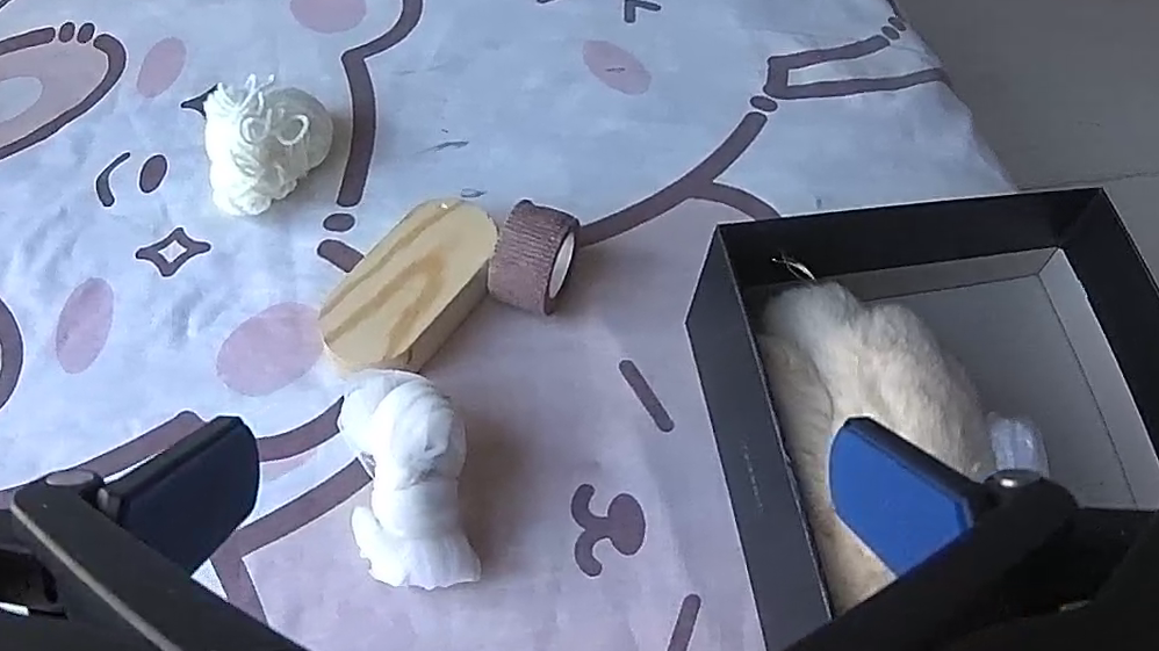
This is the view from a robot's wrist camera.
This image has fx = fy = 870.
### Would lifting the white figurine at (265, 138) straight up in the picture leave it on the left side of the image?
yes

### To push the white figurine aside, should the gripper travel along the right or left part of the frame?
left

